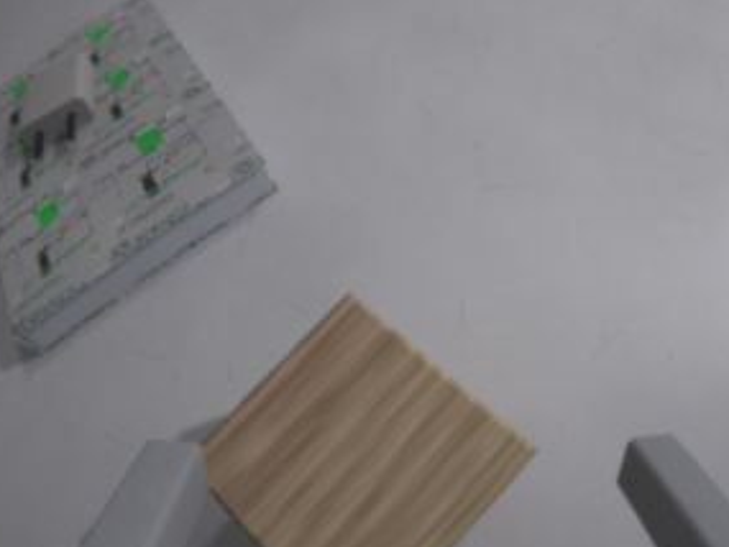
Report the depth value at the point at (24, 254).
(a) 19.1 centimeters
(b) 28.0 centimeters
(a) 19.1 centimeters
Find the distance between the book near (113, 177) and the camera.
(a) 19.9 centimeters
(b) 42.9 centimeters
(a) 19.9 centimeters
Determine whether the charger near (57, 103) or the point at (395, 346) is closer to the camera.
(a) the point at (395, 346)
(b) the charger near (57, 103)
(a) the point at (395, 346)
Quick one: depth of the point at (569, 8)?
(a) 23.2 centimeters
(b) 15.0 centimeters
(a) 23.2 centimeters
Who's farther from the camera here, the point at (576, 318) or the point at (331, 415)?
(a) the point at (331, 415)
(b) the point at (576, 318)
(b) the point at (576, 318)
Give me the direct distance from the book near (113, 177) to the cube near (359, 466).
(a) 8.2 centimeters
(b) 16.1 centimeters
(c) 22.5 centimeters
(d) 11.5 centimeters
(b) 16.1 centimeters
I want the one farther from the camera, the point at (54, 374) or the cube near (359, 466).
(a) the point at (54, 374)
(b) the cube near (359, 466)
(a) the point at (54, 374)
